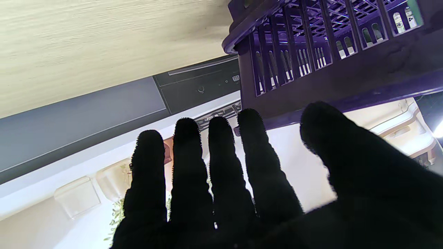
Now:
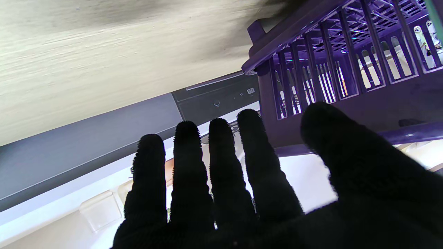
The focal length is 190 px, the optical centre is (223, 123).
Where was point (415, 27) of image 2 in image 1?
[394, 15]
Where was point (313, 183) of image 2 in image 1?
[296, 171]
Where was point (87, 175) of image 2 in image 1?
[62, 161]
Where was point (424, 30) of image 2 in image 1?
[401, 16]
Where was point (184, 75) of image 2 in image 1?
[165, 56]
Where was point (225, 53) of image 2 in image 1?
[207, 33]
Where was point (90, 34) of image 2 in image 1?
out of view
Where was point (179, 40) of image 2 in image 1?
[155, 12]
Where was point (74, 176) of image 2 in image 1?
[48, 162]
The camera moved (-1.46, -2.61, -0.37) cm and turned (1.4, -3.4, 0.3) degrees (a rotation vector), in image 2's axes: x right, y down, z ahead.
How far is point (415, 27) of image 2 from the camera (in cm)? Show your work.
Match in image 1: (394, 15)
Lens distortion: too large to triangulate
Depth by eye ~ 37.7 cm
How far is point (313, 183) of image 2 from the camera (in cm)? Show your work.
Match in image 1: (296, 171)
Lens distortion: small
Without the rotation = (296, 171) rotated by (-1.4, 3.4, -0.3) degrees = (310, 177)
Shift in y = 177 - 183 = -6 px, too small to triangulate
Depth by eye ~ 68.9 cm
